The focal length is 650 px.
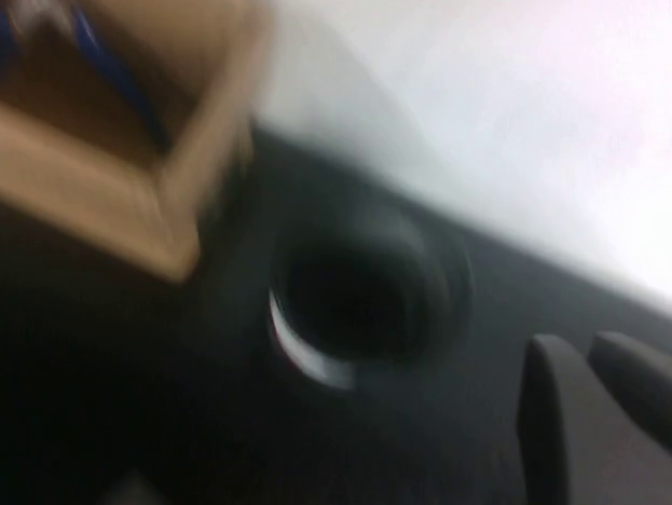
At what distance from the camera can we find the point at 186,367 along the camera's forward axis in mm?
345

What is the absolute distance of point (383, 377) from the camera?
1.216 ft

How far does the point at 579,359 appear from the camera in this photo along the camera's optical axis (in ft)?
0.340

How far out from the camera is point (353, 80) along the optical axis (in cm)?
38.6

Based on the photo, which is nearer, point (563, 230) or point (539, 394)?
point (539, 394)

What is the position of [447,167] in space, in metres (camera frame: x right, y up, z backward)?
(0.069, 0.053, -0.406)

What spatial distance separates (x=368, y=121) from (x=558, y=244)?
14.5cm

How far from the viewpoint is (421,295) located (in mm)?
389

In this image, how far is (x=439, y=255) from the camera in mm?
399

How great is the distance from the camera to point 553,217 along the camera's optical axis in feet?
1.369

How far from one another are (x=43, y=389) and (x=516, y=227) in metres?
0.289

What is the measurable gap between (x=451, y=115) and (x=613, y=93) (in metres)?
0.088

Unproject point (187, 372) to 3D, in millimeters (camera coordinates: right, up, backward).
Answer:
(-79, -64, -344)

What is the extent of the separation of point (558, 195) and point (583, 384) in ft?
1.088

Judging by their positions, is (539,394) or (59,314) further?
(59,314)

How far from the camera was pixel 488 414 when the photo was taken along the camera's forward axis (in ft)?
1.258
